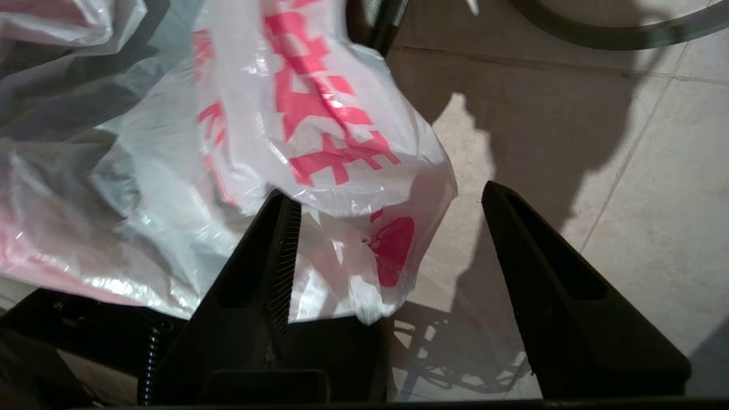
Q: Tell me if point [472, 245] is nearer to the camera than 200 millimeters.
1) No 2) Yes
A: 1) No
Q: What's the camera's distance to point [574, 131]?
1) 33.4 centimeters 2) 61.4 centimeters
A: 1) 33.4 centimeters
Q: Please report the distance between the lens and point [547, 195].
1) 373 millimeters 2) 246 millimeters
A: 1) 373 millimeters
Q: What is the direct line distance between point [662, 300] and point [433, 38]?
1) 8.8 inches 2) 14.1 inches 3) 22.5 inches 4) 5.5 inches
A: 2) 14.1 inches
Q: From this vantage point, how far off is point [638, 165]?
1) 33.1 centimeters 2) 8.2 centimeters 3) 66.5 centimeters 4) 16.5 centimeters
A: 1) 33.1 centimeters
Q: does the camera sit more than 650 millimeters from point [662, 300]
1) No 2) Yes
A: 1) No
